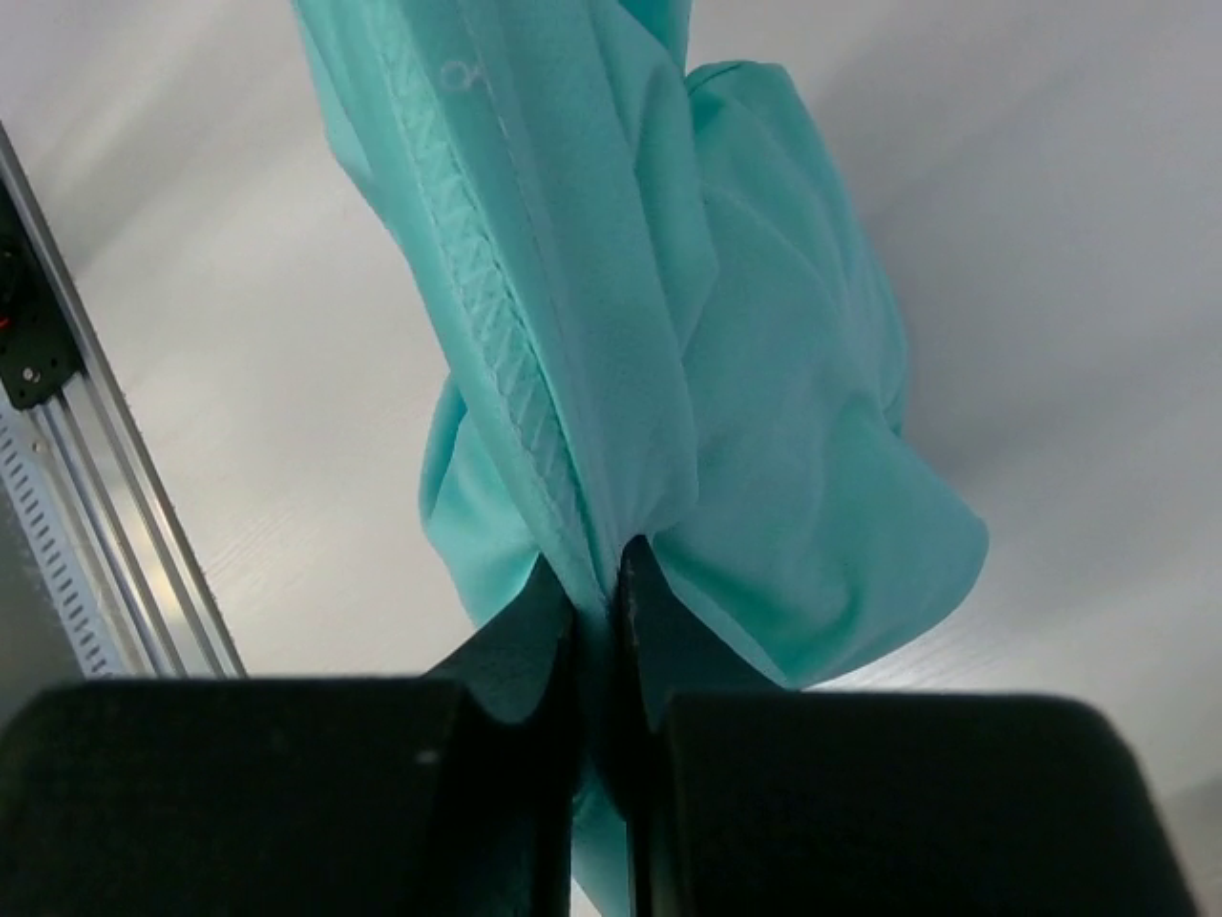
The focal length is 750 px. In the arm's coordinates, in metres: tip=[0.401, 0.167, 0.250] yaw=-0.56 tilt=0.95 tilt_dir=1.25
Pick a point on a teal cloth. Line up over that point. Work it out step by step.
Teal cloth: pixel (562, 163)
Going straight down, the gripper lands at: (756, 509)
Offset right in the picture: about 0.003 m
Offset up in the picture: about 0.067 m
Picture right, in the arm's axes = (cos(yaw), sin(yaw)) = (cos(-0.56), sin(-0.56)) = (0.847, -0.531)
Picture up, in the arm's axes = (-sin(yaw), cos(yaw)) = (0.531, 0.847)
Move = offset right * picture right + offset up * picture up = 0.003 * (0.847, -0.531) + 0.067 * (0.531, 0.847) = (0.038, 0.055) m
Goal = tip + move = (0.401, 0.167) + (0.038, 0.055) = (0.439, 0.222) m
Distance to move = sqrt(0.038^2 + 0.055^2) = 0.067 m
Lined up to begin with (within 0.02 m)? 0.067 >= 0.02, so no
